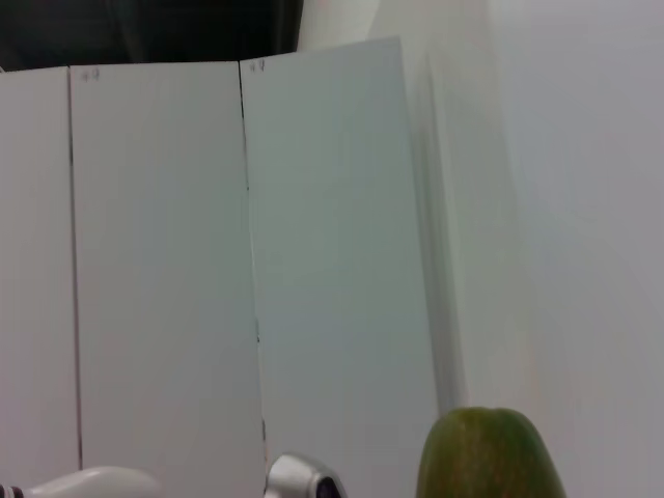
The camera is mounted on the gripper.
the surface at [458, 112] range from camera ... 113.0 cm
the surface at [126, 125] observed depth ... 144.4 cm
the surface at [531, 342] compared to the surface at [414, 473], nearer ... the surface at [531, 342]
